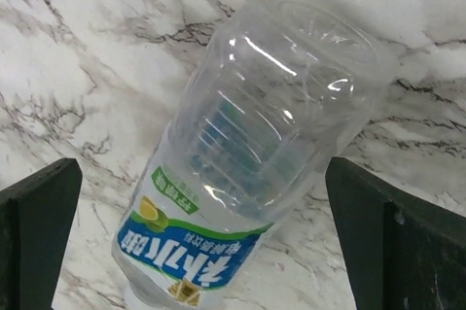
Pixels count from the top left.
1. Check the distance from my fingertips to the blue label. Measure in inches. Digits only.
2.0
